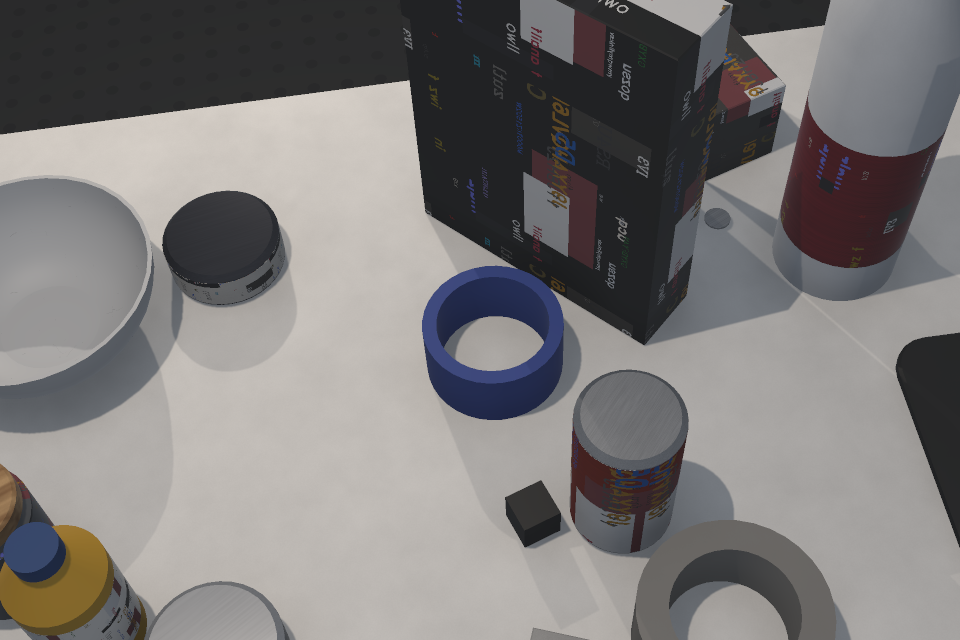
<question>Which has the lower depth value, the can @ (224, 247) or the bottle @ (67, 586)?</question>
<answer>Between the can @ (224, 247) and the bottle @ (67, 586), the one closer to the camera is the bottle.</answer>
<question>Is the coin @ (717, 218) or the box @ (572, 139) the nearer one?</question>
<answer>The nearer to the camera, of the coin @ (717, 218) and the box @ (572, 139), is the box.</answer>
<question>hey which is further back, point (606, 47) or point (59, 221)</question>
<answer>Given point (606, 47) and point (59, 221), the farther one from the lens is point (59, 221).</answer>
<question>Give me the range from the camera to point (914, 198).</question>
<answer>Looking through the camera, point (914, 198) is about 84.1 cm away.</answer>
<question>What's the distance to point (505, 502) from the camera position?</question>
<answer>The camera sees point (505, 502) at a depth of 82.1 cm.</answer>
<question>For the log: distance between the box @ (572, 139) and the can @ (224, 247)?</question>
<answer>The direct distance between the box @ (572, 139) and the can @ (224, 247) works out to 28.2 cm.</answer>
